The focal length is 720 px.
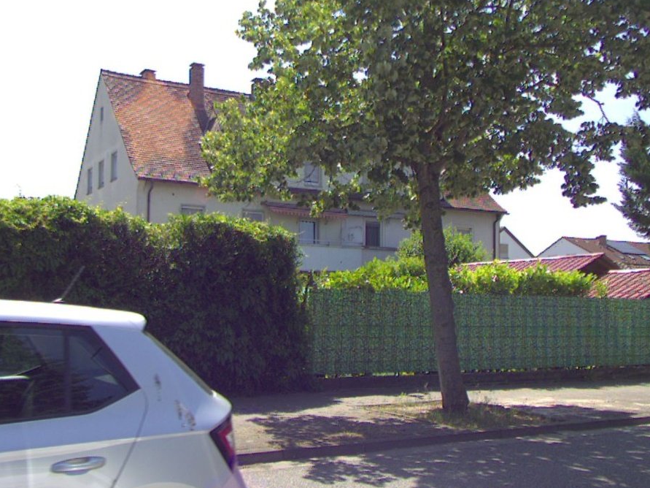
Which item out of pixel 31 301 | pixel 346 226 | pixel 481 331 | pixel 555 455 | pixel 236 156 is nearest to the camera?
pixel 555 455

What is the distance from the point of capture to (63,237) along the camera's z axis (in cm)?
938

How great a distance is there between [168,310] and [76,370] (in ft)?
24.3

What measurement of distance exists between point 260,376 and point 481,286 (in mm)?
11725

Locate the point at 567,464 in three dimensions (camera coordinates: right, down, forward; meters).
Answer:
(2.40, 2.13, 7.46)

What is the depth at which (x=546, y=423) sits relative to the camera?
971 centimetres

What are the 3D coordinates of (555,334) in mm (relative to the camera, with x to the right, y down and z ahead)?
(4688, 1833, 15554)

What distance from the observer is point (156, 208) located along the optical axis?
30339 mm

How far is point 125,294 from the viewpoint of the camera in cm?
987

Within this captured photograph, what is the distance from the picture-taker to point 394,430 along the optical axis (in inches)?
340

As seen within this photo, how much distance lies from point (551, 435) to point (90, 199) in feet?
99.3

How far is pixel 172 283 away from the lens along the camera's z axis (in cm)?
1031

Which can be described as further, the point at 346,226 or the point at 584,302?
the point at 346,226

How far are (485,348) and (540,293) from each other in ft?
6.27

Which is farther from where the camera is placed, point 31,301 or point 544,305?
point 544,305

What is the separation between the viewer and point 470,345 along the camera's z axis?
14158mm

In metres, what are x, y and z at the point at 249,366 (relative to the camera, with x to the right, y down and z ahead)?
(-0.36, 0.55, 3.35)

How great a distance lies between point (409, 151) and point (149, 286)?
4.07 metres

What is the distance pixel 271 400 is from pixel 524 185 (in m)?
9.29

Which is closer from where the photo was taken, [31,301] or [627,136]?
[31,301]

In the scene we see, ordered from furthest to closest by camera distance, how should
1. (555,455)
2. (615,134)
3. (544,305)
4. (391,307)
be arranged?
1. (544,305)
2. (391,307)
3. (615,134)
4. (555,455)

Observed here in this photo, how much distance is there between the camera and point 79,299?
930 cm

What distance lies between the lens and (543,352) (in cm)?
1536
